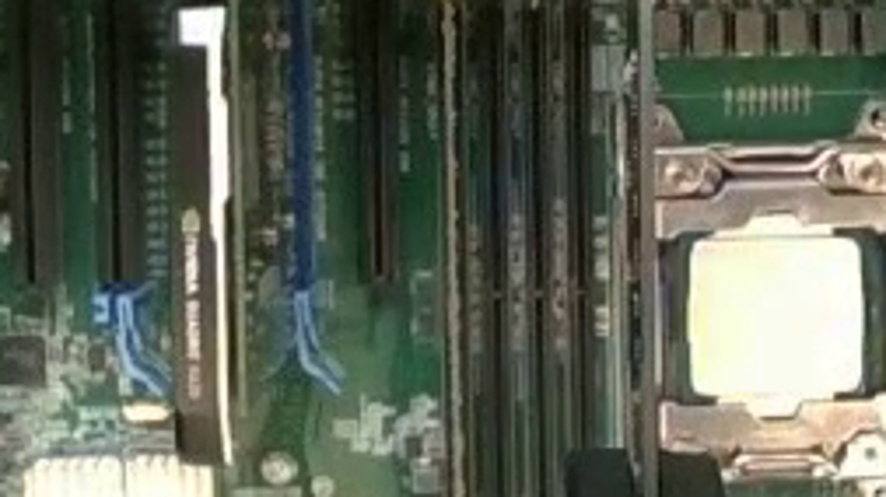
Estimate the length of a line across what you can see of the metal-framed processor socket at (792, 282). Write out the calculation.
Actual size ≈ 8.3 cm
Edge pixels: (790, 146), (796, 482)
Size in the image = √((796 − 790)² + (482 − 146)²) = 336 px
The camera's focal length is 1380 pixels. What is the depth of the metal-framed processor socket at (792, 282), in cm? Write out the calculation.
Distance from the camera = focal length × actual size ÷ size in the image = 1380 × 8.3 ÷ 336 = 34.1 cm
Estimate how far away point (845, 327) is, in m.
0.334
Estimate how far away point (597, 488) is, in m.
0.139
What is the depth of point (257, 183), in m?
0.279
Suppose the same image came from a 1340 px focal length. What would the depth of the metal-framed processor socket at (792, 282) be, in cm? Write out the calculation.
Distance from the camera = focal length × actual size ÷ size in the image = 1340 × 8.3 ÷ 336 = 33.1 cm
